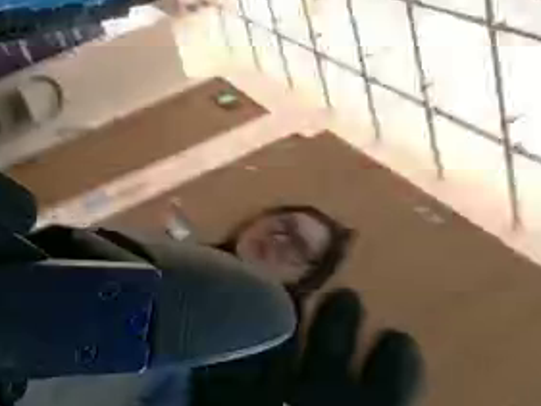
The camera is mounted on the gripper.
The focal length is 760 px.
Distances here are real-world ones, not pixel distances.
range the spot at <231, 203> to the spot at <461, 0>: 1.3 m.
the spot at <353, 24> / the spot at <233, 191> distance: 1.2 m.
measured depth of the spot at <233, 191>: 3.4 m.
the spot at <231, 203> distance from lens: 3.3 m.
